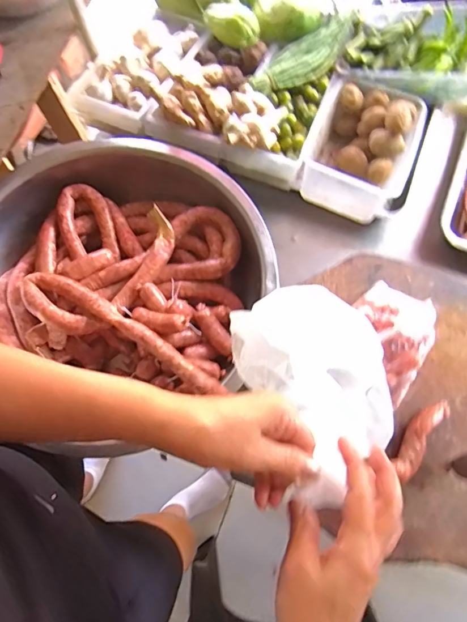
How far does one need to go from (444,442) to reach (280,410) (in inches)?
13.33

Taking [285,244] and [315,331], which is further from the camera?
[285,244]

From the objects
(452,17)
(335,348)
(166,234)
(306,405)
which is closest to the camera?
(306,405)

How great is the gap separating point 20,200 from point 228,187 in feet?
1.02

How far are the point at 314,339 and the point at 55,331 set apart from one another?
1.211 ft

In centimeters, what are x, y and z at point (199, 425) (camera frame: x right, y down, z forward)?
(-2.4, 8.0, 29.1)

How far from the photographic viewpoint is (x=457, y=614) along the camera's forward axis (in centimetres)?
110.0

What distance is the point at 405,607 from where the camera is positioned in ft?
3.79

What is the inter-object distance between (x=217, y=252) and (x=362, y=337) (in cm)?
26.0

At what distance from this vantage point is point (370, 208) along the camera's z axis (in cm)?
66.5

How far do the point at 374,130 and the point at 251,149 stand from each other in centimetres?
22.2

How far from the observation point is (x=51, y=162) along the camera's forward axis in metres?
0.62

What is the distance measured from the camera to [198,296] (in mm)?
644

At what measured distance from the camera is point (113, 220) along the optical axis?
651 mm

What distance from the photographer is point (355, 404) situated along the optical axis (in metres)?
0.47

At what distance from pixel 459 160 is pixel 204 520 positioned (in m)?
1.05

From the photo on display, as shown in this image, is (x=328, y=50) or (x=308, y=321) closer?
(x=308, y=321)

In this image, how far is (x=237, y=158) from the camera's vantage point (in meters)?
0.65

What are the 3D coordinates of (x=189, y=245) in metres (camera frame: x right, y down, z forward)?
(-0.069, -0.104, 0.652)

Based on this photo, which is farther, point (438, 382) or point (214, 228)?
point (214, 228)

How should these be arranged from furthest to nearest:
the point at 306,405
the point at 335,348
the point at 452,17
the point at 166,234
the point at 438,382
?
the point at 452,17, the point at 166,234, the point at 438,382, the point at 335,348, the point at 306,405

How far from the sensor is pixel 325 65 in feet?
2.30

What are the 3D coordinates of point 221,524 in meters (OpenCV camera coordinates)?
(-0.032, 0.594, 1.155)
